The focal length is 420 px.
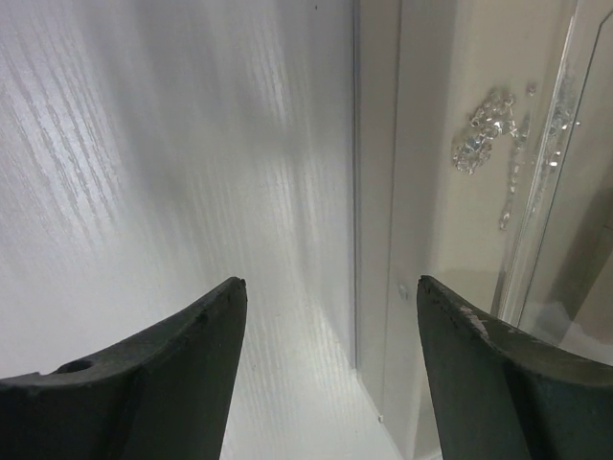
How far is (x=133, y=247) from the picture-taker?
18.0 centimetres

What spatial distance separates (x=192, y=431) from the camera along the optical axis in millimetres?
92

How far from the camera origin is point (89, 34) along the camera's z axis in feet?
0.453

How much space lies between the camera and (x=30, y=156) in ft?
0.495

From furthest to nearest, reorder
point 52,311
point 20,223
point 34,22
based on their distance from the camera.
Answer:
point 52,311, point 20,223, point 34,22

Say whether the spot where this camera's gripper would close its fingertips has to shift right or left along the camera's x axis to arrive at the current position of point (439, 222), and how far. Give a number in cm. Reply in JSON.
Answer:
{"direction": "right", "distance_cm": 4.2}

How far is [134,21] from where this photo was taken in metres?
0.140

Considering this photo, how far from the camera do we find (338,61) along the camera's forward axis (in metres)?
0.166

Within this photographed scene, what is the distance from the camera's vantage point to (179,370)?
8.5 cm

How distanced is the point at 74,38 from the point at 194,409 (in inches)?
4.77

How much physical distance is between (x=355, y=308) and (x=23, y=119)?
0.175m

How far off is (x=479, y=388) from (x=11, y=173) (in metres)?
0.164

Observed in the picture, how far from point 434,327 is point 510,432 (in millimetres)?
51

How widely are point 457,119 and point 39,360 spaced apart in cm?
20.4

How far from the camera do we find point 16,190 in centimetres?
15.5

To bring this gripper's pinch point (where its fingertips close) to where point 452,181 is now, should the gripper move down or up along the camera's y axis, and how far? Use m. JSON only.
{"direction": "up", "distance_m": 0.037}

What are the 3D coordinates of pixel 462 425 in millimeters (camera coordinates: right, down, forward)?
(36, 46, 94)

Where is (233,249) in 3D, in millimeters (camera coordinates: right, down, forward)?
(-34, 9, 196)

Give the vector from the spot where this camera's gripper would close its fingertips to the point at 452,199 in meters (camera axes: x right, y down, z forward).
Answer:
(0.046, -0.030, 0.003)

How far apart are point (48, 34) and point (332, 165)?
112mm

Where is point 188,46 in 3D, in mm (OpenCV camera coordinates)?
(-41, -64, 148)

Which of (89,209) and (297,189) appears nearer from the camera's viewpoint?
(89,209)

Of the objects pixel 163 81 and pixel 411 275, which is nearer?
pixel 163 81

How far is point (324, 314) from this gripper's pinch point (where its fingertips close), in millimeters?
92

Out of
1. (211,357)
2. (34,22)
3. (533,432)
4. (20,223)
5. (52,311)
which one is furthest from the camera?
(52,311)

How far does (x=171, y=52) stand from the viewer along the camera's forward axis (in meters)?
0.147

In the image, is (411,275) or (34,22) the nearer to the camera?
(34,22)
